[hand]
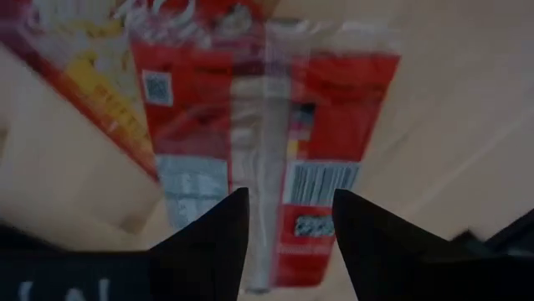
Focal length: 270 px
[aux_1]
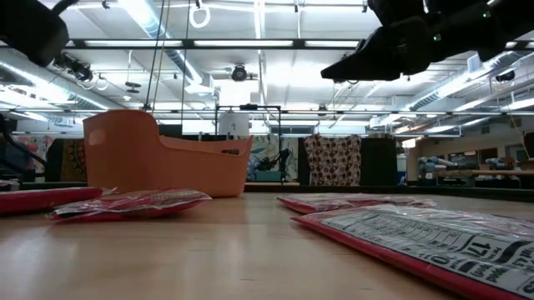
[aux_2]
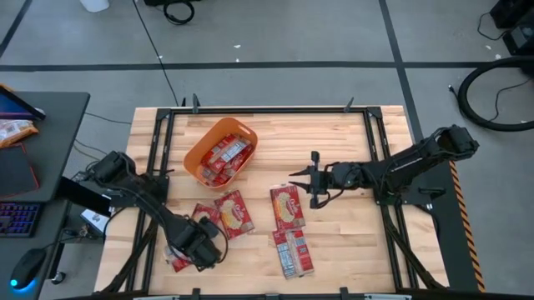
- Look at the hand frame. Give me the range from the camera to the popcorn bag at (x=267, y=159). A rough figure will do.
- 11 centimetres
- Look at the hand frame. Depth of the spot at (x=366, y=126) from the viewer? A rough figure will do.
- 11 centimetres
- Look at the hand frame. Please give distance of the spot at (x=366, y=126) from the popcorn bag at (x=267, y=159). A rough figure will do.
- 4 centimetres
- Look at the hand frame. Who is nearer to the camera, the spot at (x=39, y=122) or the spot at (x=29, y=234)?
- the spot at (x=39, y=122)
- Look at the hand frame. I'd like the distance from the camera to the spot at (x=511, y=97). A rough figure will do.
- 13 centimetres
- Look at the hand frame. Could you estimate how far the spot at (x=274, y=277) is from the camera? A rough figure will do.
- 15 centimetres
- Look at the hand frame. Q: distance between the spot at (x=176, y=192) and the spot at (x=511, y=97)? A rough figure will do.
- 17 centimetres
